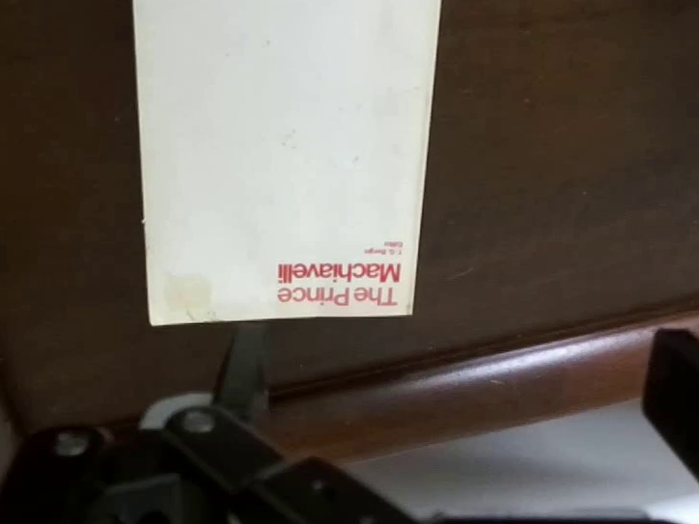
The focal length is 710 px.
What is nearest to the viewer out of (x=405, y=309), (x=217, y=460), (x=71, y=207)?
(x=217, y=460)

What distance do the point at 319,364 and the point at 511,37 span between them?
178 millimetres

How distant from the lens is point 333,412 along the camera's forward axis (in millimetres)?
354

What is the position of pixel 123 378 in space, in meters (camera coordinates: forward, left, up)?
(0.344, 0.112, -0.058)

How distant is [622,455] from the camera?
0.440 metres

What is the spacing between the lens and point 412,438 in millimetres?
355

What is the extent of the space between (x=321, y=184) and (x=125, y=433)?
0.161 m

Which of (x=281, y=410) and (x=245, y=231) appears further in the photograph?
(x=281, y=410)

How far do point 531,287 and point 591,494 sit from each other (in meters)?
0.164

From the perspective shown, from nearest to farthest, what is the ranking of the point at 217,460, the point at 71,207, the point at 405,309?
the point at 217,460 < the point at 71,207 < the point at 405,309

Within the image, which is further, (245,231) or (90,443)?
(245,231)

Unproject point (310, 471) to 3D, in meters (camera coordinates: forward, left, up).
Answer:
(0.095, 0.005, -0.028)

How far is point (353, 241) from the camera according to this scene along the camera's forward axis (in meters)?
0.328

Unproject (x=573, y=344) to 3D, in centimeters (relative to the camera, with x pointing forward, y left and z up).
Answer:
(36.4, -11.3, -4.2)

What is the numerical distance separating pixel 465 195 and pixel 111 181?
0.162m

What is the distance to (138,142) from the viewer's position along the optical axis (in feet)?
0.997

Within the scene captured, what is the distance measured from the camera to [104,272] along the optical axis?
0.323 m

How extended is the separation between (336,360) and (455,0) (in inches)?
7.00

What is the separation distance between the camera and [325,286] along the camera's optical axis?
13.15 inches

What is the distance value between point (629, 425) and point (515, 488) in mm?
79

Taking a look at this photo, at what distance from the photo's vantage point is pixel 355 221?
0.325 metres

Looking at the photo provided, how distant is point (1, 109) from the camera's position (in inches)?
11.42
